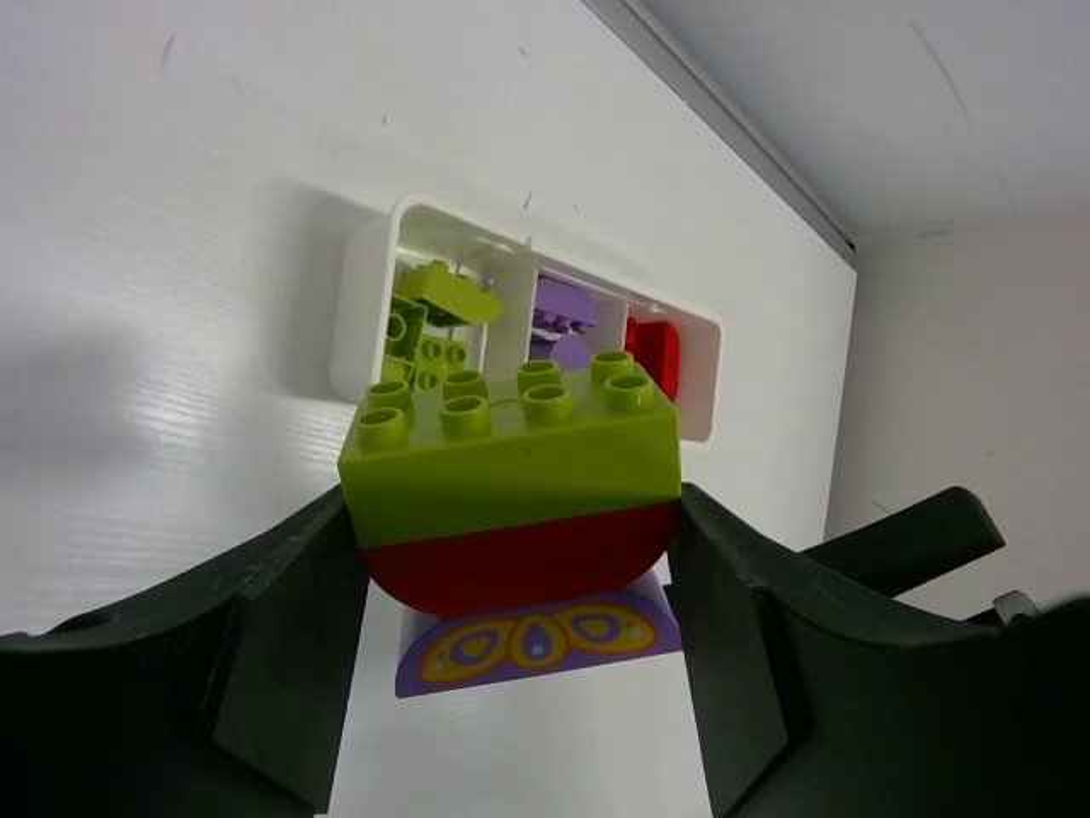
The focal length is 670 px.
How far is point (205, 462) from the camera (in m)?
0.289
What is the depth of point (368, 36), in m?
0.335
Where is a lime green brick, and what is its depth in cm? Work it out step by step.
Position in the image: (470, 455)
Edges: (339, 471), (676, 420)
Size in pixels = √((676 - 339)² + (471 - 420)²) = 341 px
Real size ≈ 6.3 cm
Distance = focal length · real size / size in pixels = 670 · 6.3 / 341 = 12.4 cm
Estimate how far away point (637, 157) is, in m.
0.499
